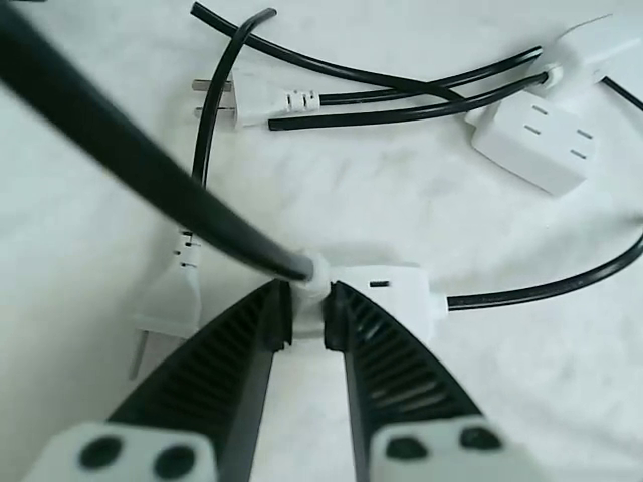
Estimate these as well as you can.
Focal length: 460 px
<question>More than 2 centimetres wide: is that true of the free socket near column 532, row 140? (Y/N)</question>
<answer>Y</answer>
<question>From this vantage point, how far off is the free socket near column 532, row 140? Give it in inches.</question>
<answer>approximately 7.7 inches</answer>
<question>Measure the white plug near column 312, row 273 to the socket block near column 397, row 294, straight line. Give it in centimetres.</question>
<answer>approximately 4.9 centimetres</answer>
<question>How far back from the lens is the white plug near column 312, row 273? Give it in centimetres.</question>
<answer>approximately 12.4 centimetres</answer>
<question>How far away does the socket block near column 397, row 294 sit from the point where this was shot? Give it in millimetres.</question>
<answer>approximately 161 millimetres</answer>
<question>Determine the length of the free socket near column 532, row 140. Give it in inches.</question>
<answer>approximately 1.9 inches</answer>
